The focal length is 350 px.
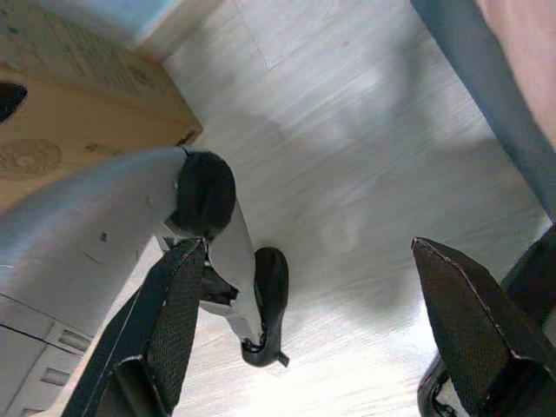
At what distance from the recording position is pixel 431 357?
20.10 inches

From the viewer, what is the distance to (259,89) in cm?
61.8

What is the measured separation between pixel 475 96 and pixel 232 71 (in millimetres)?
401

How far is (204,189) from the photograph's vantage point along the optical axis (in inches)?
11.96

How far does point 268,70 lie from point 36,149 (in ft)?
1.235

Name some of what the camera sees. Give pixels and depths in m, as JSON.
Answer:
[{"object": "floor", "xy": [347, 174], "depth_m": 0.556}]

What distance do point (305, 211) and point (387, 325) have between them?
21.7cm

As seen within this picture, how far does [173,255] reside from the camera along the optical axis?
0.315ft

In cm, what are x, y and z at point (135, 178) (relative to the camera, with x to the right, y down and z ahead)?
(-10.1, -1.7, 24.7)

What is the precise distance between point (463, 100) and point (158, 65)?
1.870 feet

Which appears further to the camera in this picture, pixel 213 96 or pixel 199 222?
pixel 213 96

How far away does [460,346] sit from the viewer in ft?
0.273

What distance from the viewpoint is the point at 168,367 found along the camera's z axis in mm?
78

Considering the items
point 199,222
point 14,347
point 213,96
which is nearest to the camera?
point 14,347

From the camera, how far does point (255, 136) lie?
627 mm

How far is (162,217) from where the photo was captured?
0.901 ft

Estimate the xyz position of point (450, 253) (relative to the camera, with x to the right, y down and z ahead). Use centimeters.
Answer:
(4.6, 1.4, 9.4)

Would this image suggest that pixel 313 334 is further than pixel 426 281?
Yes
